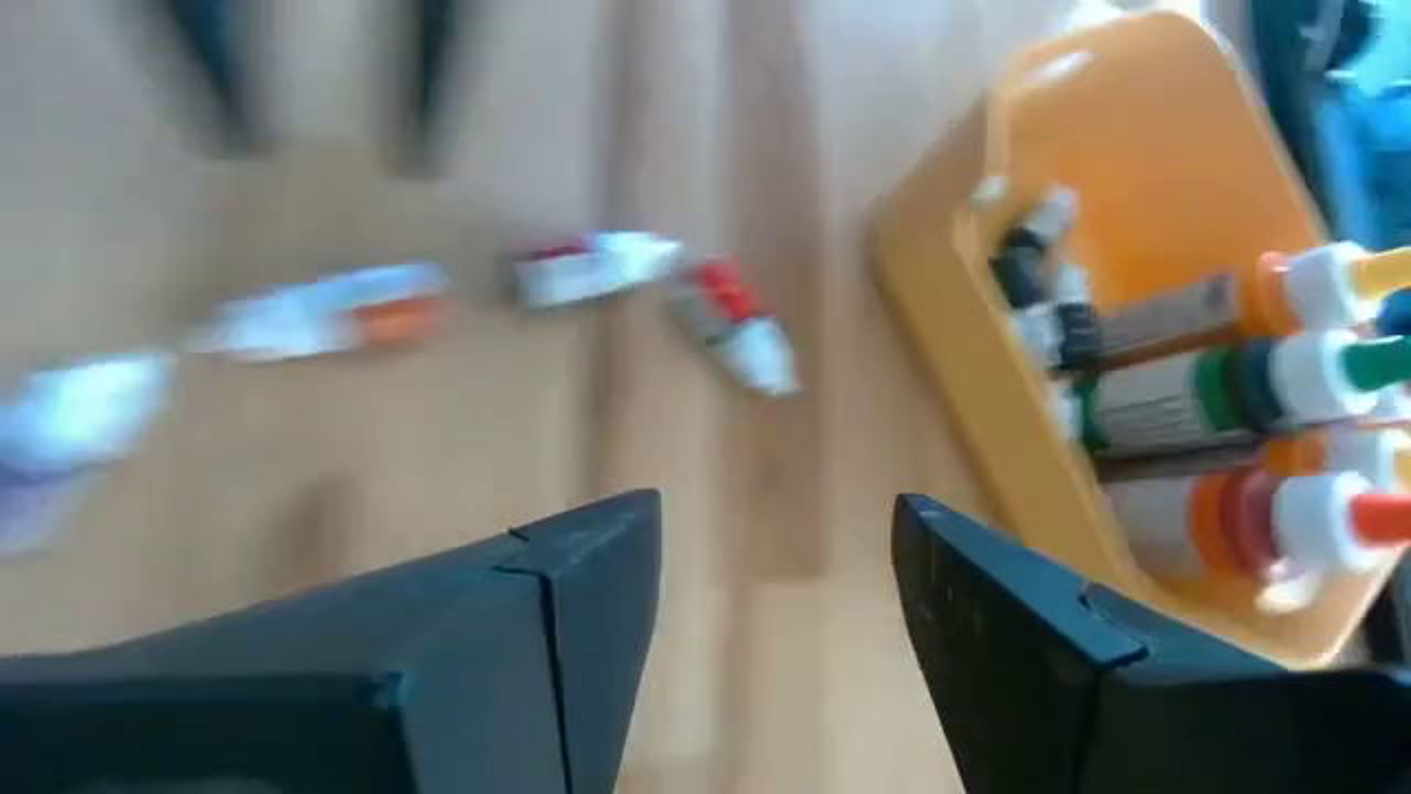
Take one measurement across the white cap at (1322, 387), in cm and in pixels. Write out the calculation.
True size ≈ 2.6 cm
Opposite edges: (1305, 334), (1333, 418)
Apparent size = √((1333 - 1305)² + (418 - 334)²) = 89 px
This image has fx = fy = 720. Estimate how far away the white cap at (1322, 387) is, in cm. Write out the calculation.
Distance = focal length × true size / apparent size = 720 × 2.6 / 89 = 21.0 cm
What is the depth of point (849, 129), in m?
0.27
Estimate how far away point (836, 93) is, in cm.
27.5
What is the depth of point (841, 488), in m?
0.24
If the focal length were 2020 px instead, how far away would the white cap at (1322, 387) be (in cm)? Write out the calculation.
Distance = focal length × true size / apparent size = 2020 × 2.6 / 89 = 59.0 cm
